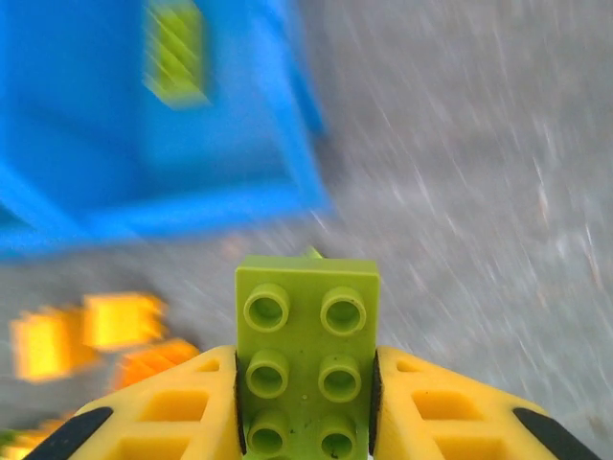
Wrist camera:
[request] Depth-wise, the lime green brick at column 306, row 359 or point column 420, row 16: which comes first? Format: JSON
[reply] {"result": "lime green brick at column 306, row 359"}
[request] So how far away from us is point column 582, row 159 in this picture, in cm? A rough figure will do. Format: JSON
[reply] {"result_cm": 22}
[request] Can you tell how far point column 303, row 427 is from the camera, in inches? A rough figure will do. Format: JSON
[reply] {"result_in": 3}
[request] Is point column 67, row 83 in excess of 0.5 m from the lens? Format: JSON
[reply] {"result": false}
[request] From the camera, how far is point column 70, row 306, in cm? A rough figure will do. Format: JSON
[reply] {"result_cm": 28}
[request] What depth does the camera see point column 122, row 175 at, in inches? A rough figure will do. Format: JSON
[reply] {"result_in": 10}
